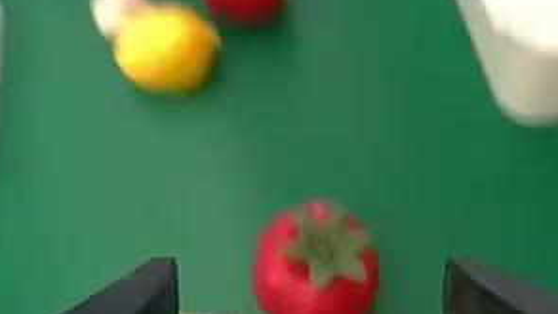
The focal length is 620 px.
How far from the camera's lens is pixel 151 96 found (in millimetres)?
436

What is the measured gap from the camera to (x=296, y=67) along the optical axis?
43.2 centimetres

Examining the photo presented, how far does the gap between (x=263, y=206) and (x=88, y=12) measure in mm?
224

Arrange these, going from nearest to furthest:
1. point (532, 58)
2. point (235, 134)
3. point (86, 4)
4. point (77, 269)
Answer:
point (532, 58) < point (77, 269) < point (235, 134) < point (86, 4)

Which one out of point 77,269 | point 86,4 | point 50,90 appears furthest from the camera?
point 86,4

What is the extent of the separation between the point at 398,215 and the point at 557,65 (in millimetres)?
119

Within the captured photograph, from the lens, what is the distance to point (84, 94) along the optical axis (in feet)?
1.458

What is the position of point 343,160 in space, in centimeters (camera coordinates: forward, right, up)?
(39.2, 4.1, -0.3)

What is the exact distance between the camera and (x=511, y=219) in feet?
1.179

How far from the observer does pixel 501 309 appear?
0.088 m

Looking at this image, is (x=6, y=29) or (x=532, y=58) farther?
(x=6, y=29)

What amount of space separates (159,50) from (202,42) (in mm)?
29

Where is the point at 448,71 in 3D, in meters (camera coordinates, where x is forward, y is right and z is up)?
(0.414, 0.112, 0.056)

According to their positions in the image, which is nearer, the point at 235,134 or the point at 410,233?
the point at 410,233

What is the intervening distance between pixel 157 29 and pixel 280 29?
9.3cm

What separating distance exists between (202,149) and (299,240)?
132 millimetres

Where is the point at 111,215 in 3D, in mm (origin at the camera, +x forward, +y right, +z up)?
(393, -108, -38)

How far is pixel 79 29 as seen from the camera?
47.6cm

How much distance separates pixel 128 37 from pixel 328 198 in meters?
0.172

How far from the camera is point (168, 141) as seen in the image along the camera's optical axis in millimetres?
415

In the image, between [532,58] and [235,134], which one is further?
[235,134]

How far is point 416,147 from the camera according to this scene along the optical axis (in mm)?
390

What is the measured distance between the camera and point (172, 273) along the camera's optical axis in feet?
0.322
